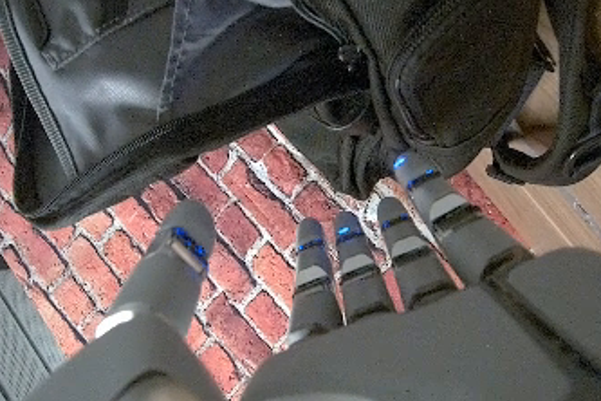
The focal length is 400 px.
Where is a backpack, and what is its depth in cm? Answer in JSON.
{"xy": [222, 8], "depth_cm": 18.3}
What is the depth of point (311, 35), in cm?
20.6
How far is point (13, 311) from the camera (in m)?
1.63
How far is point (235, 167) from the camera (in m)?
0.77
